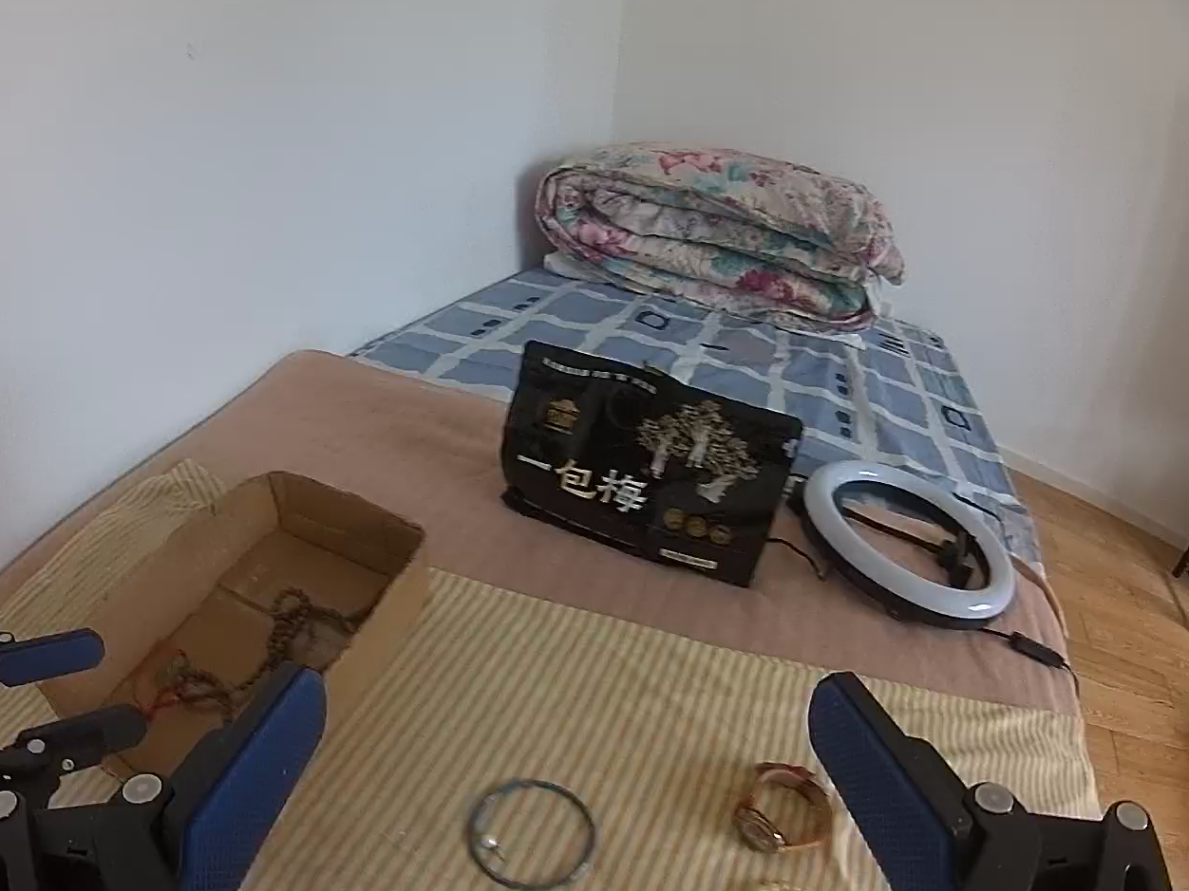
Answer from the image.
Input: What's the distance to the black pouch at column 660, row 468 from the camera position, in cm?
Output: 46.3 centimetres
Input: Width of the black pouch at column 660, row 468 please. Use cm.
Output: 14.8 centimetres
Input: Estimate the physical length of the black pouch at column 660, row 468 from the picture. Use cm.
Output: 23.3 centimetres
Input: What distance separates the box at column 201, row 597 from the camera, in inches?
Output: 15.3 inches
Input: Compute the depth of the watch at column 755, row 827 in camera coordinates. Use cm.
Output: 28.7 centimetres
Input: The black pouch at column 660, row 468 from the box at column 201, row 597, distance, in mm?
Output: 380 millimetres
